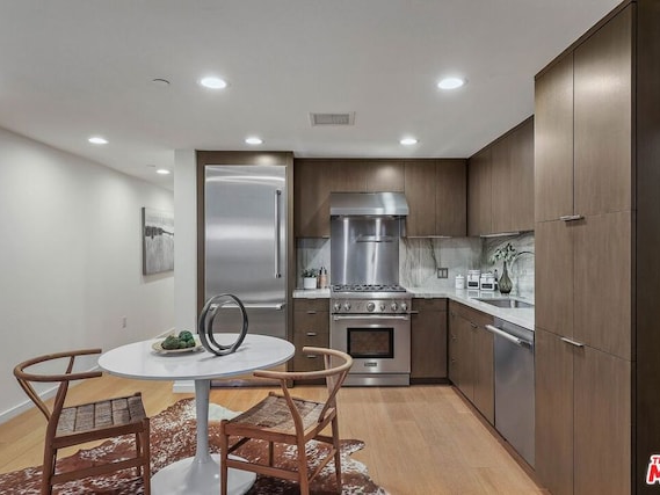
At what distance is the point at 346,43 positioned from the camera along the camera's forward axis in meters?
2.10

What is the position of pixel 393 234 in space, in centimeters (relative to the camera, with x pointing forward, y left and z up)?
(503, -73, 14)

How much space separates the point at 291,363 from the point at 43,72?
313cm

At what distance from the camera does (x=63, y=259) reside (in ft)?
14.5

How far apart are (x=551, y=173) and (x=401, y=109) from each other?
45.6 inches

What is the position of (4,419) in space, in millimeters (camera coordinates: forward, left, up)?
(3514, 2590, -1365)

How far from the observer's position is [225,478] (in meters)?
2.23

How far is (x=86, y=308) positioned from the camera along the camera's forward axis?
478cm

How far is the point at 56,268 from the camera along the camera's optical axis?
4.30 m

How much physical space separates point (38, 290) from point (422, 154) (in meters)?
3.92

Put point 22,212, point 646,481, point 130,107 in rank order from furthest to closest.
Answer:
point 22,212, point 130,107, point 646,481

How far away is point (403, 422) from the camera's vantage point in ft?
11.5

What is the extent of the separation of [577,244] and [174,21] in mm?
2082

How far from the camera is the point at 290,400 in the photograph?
6.74 ft

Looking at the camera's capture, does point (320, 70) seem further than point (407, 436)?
No

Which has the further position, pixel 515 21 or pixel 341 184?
pixel 341 184

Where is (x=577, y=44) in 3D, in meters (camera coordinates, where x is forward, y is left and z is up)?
(2.08, -1.17, 0.96)

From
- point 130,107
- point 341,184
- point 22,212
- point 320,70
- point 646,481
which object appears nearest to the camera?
point 646,481

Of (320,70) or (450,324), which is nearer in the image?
(320,70)

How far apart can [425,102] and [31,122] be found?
2.97m

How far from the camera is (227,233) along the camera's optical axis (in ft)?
14.3

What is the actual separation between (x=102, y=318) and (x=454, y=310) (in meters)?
3.92

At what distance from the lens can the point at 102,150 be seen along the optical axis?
4373 mm
